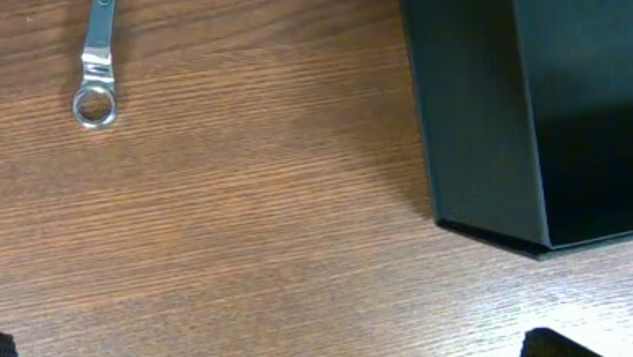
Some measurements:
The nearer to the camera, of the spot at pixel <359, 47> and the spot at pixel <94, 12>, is the spot at pixel <94, 12>.
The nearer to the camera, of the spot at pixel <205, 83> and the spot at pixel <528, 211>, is the spot at pixel <528, 211>.
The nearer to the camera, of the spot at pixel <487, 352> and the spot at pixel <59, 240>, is the spot at pixel <59, 240>.
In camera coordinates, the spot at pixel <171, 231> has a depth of 0.232 m.
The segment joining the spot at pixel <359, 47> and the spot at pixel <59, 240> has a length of 0.160 m.
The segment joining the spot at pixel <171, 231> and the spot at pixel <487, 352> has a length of 0.162 m.
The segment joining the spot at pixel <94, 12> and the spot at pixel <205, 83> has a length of 0.054 m.
